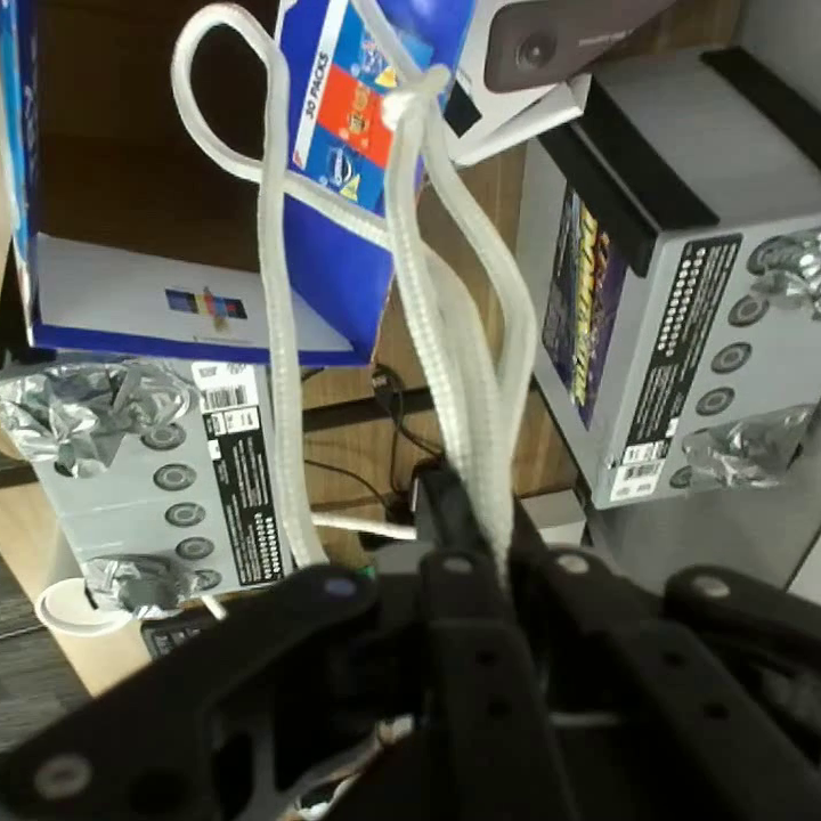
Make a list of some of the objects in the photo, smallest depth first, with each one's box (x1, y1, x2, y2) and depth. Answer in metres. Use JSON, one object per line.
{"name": "white camera box", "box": [445, 0, 674, 165], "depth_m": 0.514}
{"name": "white cup", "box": [34, 530, 132, 637], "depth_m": 0.758}
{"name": "black cable", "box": [372, 364, 441, 495], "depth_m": 0.772}

